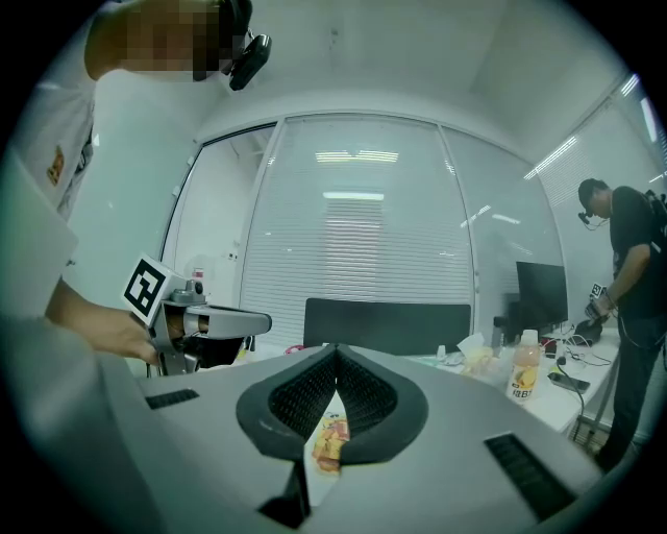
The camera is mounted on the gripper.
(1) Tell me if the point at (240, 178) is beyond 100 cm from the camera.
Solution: Yep.
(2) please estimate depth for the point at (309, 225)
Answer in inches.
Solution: I'd say 31.5 in.
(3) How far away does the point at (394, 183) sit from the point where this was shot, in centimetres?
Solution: Somewhere near 82.1 cm.
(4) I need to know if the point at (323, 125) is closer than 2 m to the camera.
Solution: Yep.
